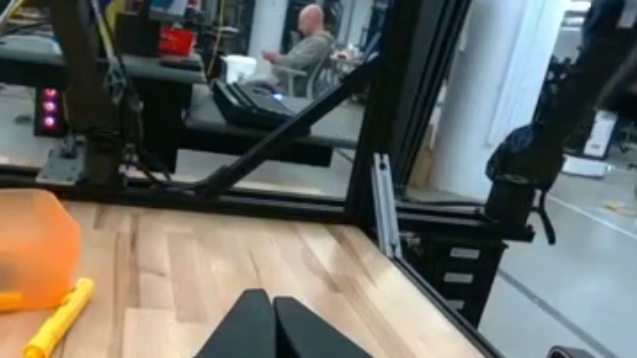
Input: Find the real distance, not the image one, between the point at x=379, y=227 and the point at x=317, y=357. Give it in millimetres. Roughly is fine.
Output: roughly 682 mm
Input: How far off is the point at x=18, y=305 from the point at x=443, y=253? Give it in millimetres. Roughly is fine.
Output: roughly 603 mm
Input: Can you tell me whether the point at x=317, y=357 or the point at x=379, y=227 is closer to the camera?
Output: the point at x=317, y=357
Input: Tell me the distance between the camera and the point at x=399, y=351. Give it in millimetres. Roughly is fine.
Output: roughly 498 mm
